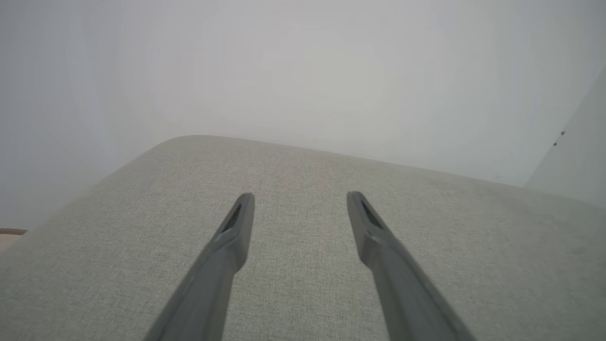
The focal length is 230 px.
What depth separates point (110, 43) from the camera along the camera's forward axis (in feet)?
1.928

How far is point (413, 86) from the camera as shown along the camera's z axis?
23.91 inches

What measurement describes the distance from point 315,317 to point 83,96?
0.851 metres

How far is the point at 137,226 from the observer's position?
0.867 ft

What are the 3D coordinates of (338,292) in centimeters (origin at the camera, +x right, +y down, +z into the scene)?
(3.5, 12.7, 22.1)

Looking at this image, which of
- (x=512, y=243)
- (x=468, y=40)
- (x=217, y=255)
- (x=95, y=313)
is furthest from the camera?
(x=468, y=40)

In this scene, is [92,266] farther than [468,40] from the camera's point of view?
No

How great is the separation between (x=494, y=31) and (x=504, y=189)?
37.8 centimetres

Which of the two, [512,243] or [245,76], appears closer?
[512,243]

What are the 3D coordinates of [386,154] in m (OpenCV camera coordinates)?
(0.252, -0.017, 0.695)

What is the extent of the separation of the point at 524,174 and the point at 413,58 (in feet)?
1.756

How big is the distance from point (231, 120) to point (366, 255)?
64.8cm

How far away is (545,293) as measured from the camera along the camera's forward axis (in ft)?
0.786

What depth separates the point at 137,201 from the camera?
30.4 cm

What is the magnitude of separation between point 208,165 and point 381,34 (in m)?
0.493

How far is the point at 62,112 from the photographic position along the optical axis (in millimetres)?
658

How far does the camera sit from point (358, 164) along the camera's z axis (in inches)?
18.02

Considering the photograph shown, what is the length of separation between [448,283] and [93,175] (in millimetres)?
1006

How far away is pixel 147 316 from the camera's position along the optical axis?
0.184 m

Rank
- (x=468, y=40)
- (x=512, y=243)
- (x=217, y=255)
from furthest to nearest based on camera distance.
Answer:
1. (x=468, y=40)
2. (x=512, y=243)
3. (x=217, y=255)

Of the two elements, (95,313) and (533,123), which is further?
(533,123)

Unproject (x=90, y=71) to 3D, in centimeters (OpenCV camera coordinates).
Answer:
(-58.3, -24.3, 62.3)

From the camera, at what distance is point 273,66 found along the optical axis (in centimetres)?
60.0
